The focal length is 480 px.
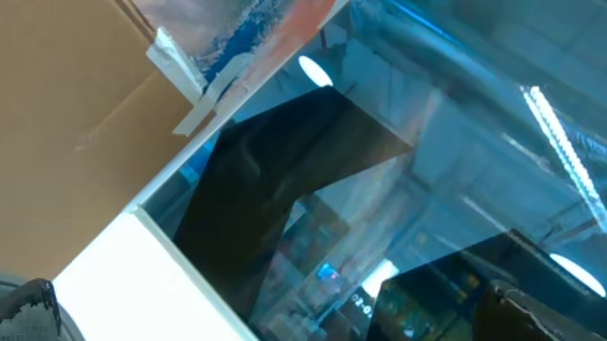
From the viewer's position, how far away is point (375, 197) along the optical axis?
87.2cm

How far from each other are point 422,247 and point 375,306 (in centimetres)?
12.7

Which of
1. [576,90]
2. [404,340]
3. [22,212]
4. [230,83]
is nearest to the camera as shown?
[22,212]

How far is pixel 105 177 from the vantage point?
756mm

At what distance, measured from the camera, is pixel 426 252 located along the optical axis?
2.723ft

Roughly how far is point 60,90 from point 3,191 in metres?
0.168

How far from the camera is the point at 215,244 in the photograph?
0.869m

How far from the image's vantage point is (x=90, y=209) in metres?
0.787

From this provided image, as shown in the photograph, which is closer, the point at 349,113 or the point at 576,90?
the point at 349,113

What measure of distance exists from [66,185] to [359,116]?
54.0 centimetres

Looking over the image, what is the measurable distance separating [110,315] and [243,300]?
234mm

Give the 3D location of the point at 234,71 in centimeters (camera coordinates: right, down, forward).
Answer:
(-12.4, -17.6, 83.2)

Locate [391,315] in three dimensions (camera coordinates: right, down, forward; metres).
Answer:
(0.139, 0.231, 0.796)

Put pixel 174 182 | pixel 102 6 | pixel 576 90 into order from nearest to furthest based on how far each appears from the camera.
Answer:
pixel 102 6, pixel 174 182, pixel 576 90

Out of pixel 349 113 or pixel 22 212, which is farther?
pixel 349 113

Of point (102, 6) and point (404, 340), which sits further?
point (404, 340)

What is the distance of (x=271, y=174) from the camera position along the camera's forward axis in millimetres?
906

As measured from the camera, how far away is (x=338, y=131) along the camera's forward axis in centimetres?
93.0

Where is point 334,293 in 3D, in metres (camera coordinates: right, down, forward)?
(0.049, 0.203, 0.816)

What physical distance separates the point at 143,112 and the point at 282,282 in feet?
1.210

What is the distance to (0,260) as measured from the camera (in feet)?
2.306

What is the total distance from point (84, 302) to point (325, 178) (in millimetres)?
485

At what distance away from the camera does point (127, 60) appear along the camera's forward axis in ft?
2.054
